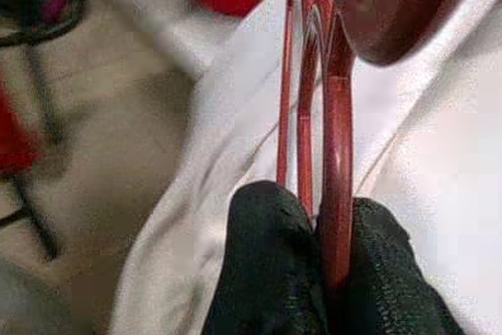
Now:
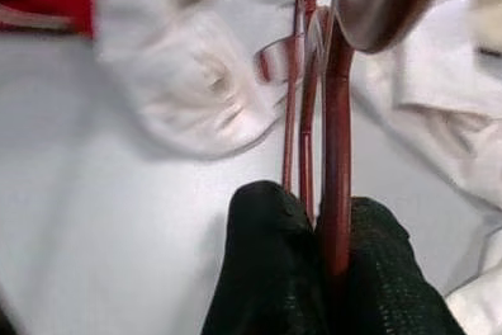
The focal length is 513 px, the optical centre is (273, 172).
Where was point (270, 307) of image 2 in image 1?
on the gripper
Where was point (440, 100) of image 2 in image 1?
out of view
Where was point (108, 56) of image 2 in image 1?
hidden
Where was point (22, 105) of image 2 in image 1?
hidden
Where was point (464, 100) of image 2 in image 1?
out of view
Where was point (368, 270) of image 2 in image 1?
on the gripper
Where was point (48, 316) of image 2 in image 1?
[438, 229]
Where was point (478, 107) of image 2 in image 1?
out of view
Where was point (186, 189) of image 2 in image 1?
out of view
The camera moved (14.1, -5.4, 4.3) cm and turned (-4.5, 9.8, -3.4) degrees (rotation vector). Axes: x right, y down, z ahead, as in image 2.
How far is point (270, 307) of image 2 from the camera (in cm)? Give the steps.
In image 1: it moves with the camera, so can't triangulate
Estimated depth ≈ 6.0 cm
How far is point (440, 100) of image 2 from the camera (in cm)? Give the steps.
In image 1: out of view, so can't triangulate
Estimated depth ≈ 38.8 cm
